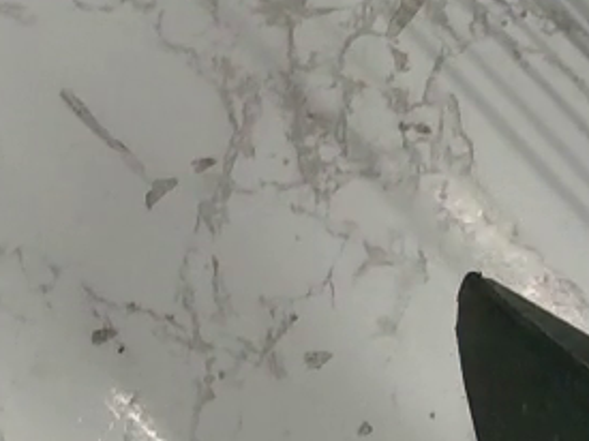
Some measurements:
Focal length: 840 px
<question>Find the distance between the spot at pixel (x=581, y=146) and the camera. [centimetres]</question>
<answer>The spot at pixel (x=581, y=146) appears at a camera distance of 35.7 cm.</answer>
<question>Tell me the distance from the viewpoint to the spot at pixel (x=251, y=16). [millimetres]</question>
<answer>From the lens, the spot at pixel (x=251, y=16) is about 346 mm away.</answer>
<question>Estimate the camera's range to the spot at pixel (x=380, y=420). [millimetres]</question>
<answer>Measured from the camera, the spot at pixel (x=380, y=420) is 340 mm away.</answer>
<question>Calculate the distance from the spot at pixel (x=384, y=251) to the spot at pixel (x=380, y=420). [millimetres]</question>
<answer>The vector from the spot at pixel (x=384, y=251) to the spot at pixel (x=380, y=420) has a length of 67 mm.</answer>
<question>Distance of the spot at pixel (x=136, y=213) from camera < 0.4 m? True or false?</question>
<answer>True</answer>
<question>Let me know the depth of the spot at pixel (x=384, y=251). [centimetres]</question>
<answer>The z-distance from the camera to the spot at pixel (x=384, y=251) is 34.5 cm.</answer>
